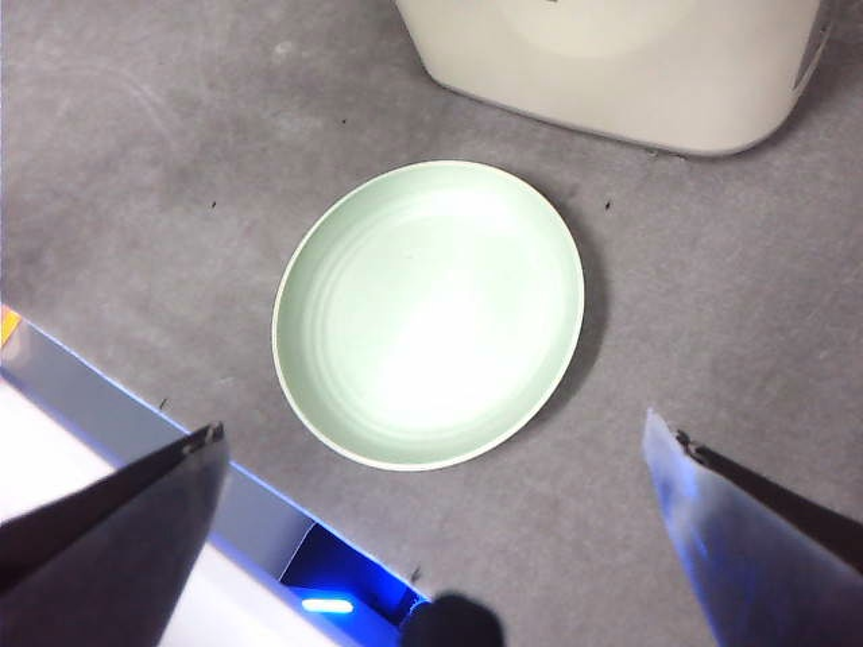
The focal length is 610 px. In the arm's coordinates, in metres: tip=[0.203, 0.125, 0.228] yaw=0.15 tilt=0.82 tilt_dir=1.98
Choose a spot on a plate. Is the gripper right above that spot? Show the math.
Plate: at (429, 309)
Going straight down, the gripper lands at: (544, 530)
Error right in the image ≈ -0.063 m
Error up in the image ≈ 0.132 m
Image right, in the arm's axes = (cos(yaw), sin(yaw)) = (cos(0.15), sin(0.15)) = (0.989, 0.149)
Image up, in the arm's axes = (-sin(yaw), cos(yaw)) = (-0.149, 0.989)
Move = error right × image right + error up × image up = -0.063 × (0.989, 0.149) + 0.132 × (-0.149, 0.989) = (-0.082, 0.121) m
Goal = tip + move = (0.203, 0.125) + (-0.082, 0.121) = (0.121, 0.246) m
Distance to move = √((-0.082)² + 0.121²) = 0.146 m
Lined up (within 0.02 m)? 0.146 ≥ 0.02, so no
